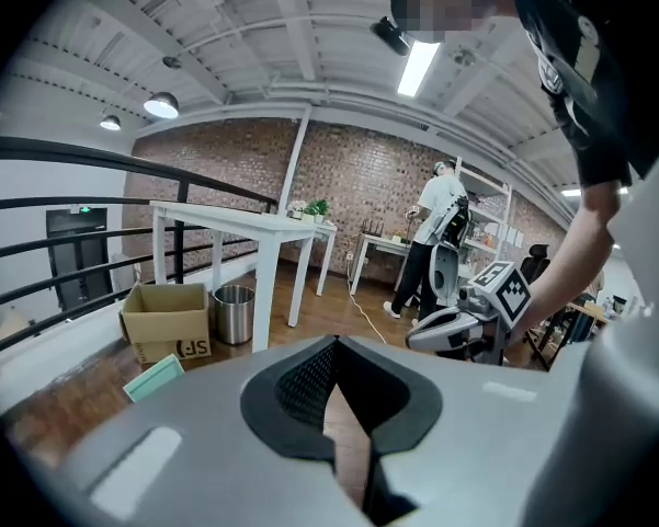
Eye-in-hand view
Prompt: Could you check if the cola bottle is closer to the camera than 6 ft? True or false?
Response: I can't find the cola bottle in this picture.

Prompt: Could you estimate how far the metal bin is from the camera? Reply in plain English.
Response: Seen from the camera, the metal bin lies at a depth of 2.6 ft.

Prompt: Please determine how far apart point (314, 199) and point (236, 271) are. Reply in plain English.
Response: The segment joining point (314, 199) and point (236, 271) has a length of 4.7 ft.

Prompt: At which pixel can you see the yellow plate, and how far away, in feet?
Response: I can't tell, because I don't see any yellow plate.

